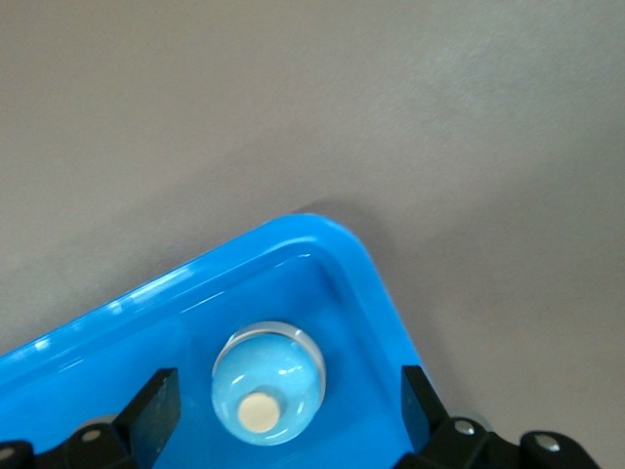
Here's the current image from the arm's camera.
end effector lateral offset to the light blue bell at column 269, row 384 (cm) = 1.2 to the left
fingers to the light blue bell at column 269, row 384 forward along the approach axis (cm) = 2.4
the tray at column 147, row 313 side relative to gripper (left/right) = left
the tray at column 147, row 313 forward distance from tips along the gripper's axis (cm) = 3.4
